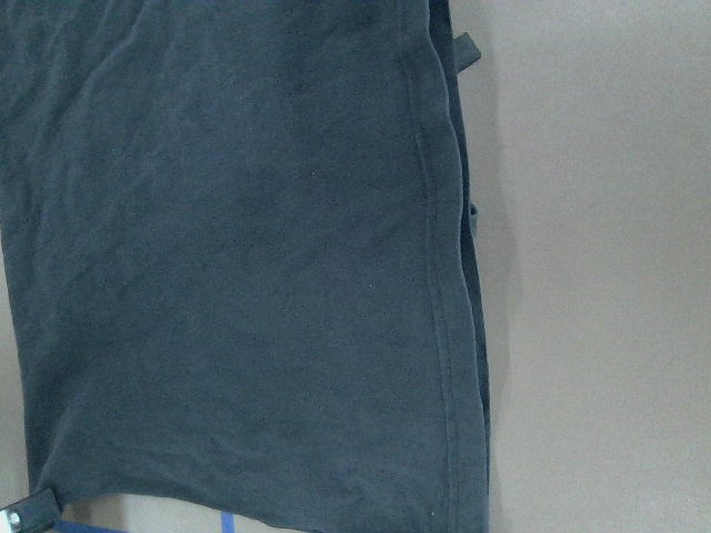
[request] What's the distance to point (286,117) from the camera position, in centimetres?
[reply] Approximately 31.3 centimetres.
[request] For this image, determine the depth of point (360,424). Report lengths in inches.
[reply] Approximately 12.3 inches.
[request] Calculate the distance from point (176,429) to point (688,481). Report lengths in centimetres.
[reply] Approximately 30.8 centimetres.
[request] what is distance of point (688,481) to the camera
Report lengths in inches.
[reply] Approximately 10.3 inches.
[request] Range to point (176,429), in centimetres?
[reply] Approximately 35.4 centimetres.
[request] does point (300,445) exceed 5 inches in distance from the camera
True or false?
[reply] True.
